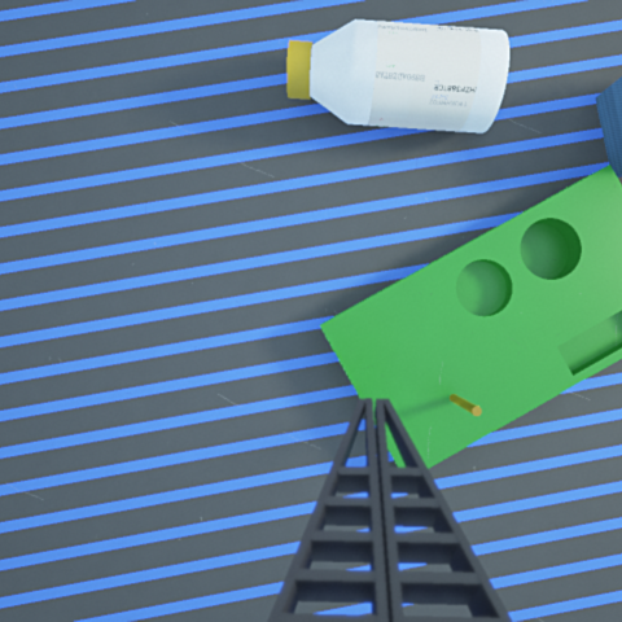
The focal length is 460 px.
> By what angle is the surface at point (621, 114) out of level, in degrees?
90 degrees
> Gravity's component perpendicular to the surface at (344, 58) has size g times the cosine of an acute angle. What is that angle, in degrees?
33 degrees
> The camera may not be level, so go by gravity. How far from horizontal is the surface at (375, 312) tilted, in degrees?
0 degrees
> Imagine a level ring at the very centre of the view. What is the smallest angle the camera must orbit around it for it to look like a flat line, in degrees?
88 degrees
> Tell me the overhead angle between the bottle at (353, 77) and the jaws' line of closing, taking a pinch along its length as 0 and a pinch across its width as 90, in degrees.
3 degrees
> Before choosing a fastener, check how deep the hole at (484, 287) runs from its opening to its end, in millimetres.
9 mm
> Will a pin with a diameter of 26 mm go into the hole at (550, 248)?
yes
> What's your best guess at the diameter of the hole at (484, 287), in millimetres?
34 mm
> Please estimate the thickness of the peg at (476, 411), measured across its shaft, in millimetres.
5 mm
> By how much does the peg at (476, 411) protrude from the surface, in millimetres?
40 mm
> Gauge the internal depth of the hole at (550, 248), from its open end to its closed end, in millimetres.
16 mm
